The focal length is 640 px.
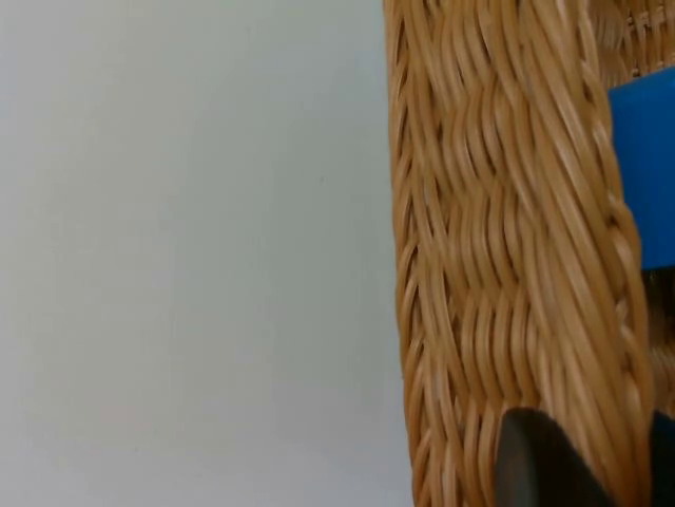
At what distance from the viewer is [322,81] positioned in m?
0.311

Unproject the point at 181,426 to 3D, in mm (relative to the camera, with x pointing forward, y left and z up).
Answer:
(243, 60, -60)

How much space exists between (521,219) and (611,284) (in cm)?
2.3

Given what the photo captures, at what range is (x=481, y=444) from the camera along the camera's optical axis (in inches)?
5.34

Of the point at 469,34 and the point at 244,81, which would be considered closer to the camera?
the point at 469,34

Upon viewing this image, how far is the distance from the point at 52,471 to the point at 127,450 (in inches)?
0.98

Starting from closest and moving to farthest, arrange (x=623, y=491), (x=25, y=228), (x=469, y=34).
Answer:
(x=623, y=491)
(x=469, y=34)
(x=25, y=228)

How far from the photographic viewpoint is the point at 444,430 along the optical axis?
15.1 cm

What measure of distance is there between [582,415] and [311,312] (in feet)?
0.580

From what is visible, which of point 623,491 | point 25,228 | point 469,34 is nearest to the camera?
point 623,491

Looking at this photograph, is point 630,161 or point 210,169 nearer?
point 630,161

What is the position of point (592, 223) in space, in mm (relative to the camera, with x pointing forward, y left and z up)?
(116, -45, 7)

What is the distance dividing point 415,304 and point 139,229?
13.2 cm

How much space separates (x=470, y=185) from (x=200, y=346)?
0.476 feet

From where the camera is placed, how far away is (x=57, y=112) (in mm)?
248

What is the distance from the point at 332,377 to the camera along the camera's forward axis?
27.7 centimetres

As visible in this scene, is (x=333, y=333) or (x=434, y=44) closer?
(x=434, y=44)

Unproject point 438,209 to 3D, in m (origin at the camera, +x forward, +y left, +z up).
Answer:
(0.154, -0.023, 0.013)

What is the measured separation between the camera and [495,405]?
13.5 cm

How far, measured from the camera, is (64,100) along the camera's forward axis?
0.250 meters

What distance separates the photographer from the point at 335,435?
0.897 ft

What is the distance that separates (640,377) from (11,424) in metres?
0.199

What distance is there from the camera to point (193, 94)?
0.272 meters
